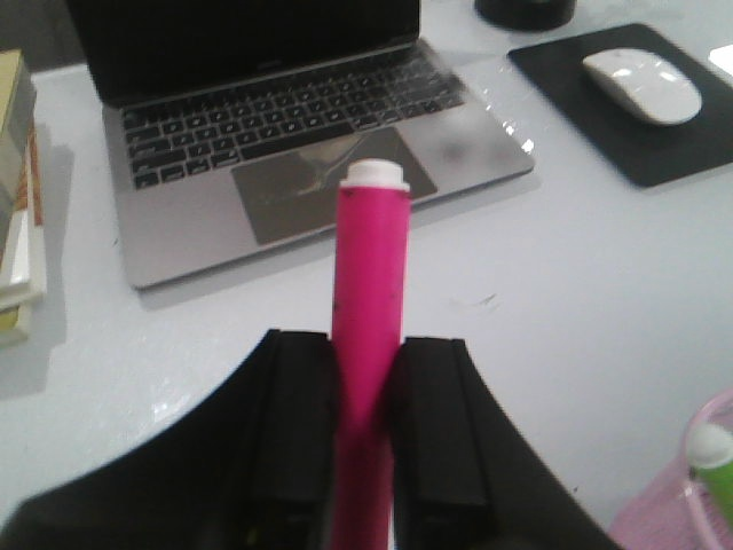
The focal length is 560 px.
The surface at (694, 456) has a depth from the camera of 182 millimeters.
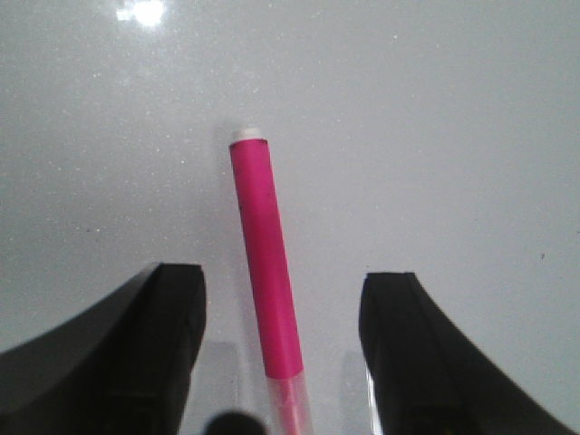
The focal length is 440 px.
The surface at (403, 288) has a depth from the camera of 106 millimeters.
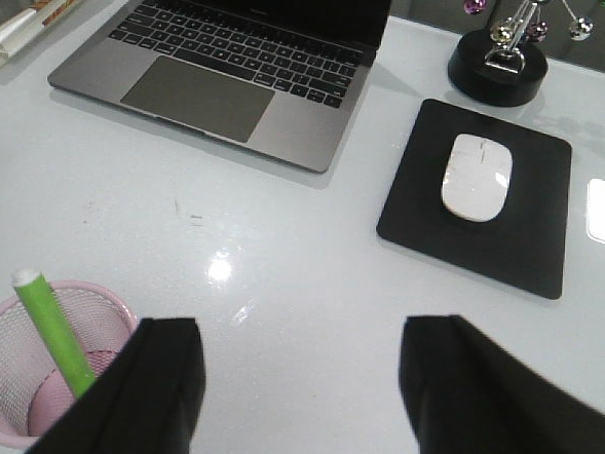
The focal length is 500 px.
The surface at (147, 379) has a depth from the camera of 88 millimeters.
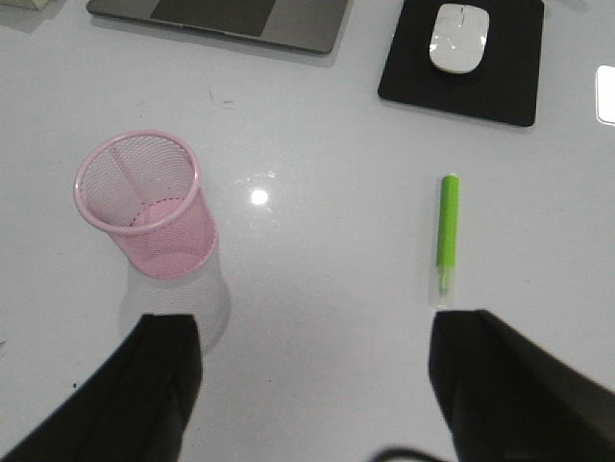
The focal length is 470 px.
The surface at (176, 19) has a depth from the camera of 555 millimeters.
